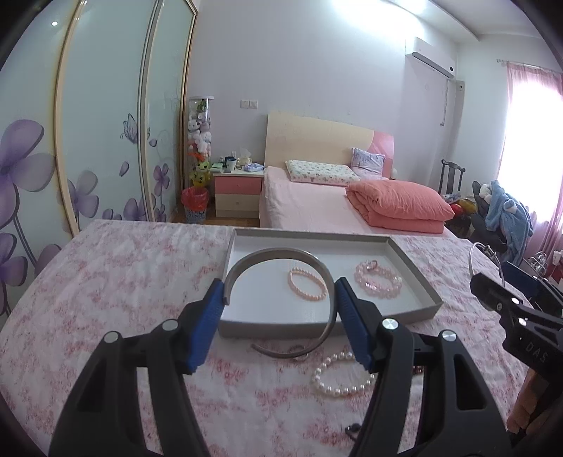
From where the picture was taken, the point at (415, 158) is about 2.3m away.
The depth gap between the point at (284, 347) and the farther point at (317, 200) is 1.3m.
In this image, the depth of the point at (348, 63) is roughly 1.7m.
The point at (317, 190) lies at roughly 1.7m from the camera.
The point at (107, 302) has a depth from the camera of 0.2m.
